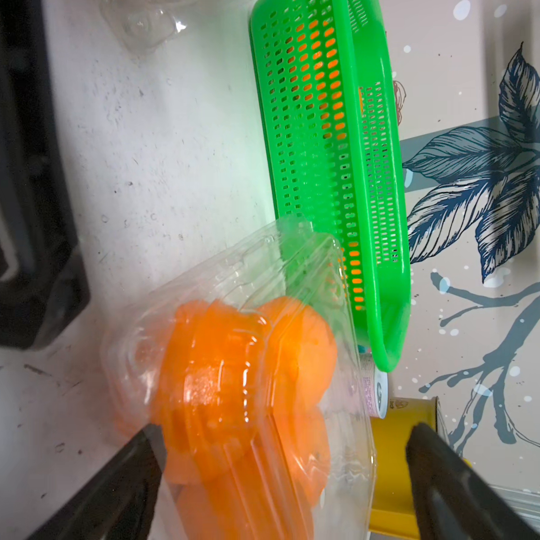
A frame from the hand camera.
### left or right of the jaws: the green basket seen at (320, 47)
Right

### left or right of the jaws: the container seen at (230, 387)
Left

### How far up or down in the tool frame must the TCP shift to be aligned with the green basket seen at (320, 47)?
12.6 centimetres up

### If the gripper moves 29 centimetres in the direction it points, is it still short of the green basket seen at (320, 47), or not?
No

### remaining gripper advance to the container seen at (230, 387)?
2.6 centimetres

